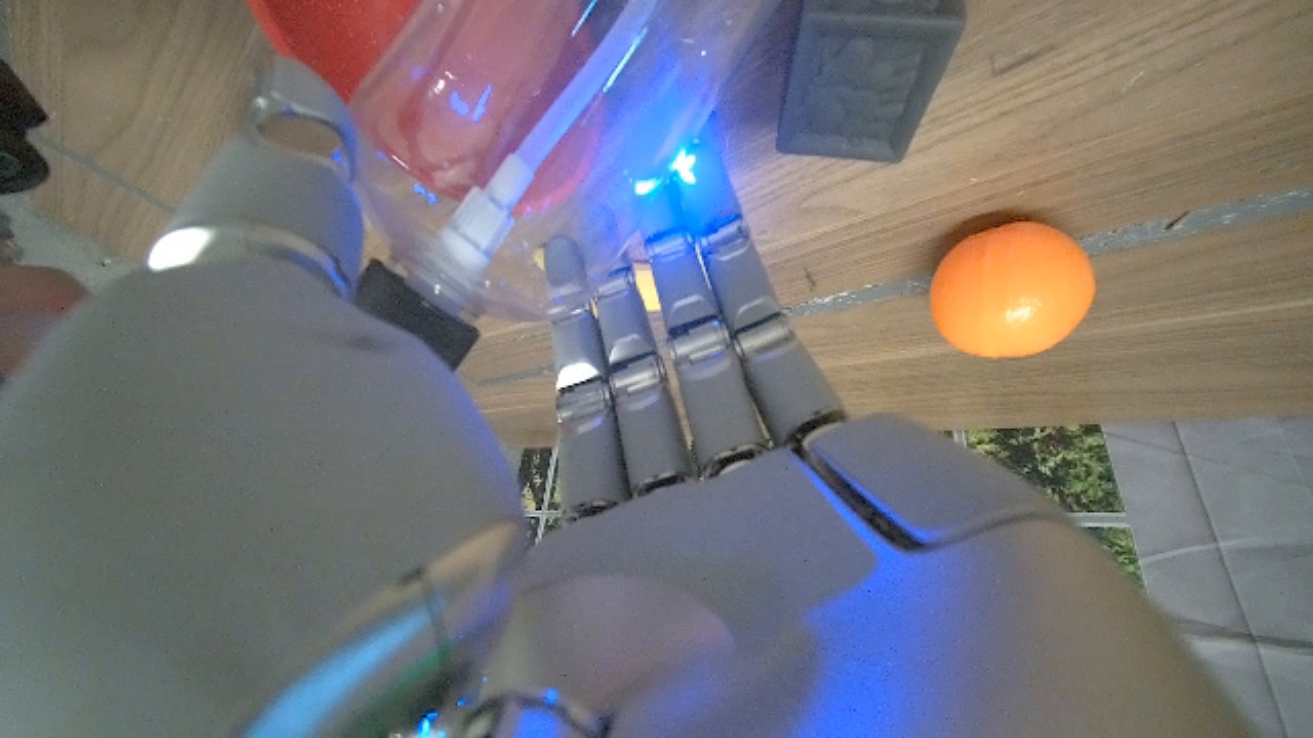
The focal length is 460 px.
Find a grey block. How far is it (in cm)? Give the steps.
Location: (872, 48)
Opposite edges: (790, 69), (937, 82)
Span in pixels = √((937 − 790)² + (82 − 69)²) = 148 px
Actual span ≈ 5.4 cm
Depth = focal length × actual span / span in pixels = 460 × 5.4 / 148 = 16.8 cm
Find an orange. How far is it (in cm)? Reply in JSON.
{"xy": [1014, 275], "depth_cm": 24.9}
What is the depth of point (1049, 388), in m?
0.411
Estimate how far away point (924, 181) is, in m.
0.266
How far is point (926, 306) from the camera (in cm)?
35.4
